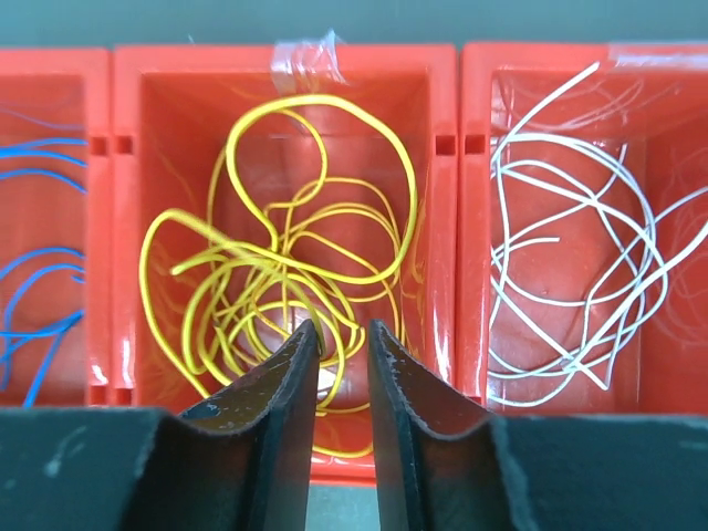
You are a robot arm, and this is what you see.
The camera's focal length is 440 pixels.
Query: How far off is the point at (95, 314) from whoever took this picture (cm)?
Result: 15.2 centimeters
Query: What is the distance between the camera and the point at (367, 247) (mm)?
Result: 222 millimeters
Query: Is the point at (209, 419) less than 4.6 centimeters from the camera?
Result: No
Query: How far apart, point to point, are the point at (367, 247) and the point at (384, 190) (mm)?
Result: 30 millimeters
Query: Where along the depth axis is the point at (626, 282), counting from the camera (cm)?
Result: 21.7 centimeters
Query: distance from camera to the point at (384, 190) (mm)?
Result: 221 millimeters
